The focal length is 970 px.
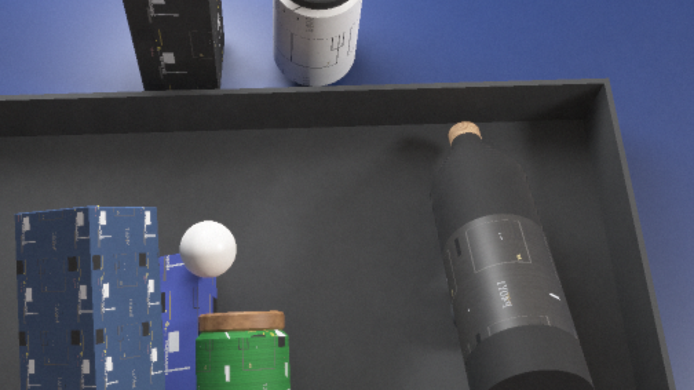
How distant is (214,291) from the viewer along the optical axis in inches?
34.45

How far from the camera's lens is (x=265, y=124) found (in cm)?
96.0

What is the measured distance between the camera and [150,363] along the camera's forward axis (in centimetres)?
73.3

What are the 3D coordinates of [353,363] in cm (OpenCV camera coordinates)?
(0.5, 15.0, 87.8)

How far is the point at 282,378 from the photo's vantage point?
77.4 cm

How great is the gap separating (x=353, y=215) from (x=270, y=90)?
144 mm

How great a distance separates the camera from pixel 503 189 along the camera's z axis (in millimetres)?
822

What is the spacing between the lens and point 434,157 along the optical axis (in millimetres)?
968

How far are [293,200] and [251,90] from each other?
11.5 cm

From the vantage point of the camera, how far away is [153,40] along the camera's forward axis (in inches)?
34.79

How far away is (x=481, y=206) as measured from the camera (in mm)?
809

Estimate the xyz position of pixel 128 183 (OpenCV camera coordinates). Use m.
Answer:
(-0.212, -0.011, 0.935)

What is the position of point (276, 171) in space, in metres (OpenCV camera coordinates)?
(-0.070, -0.023, 0.951)

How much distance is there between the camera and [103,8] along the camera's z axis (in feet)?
3.343
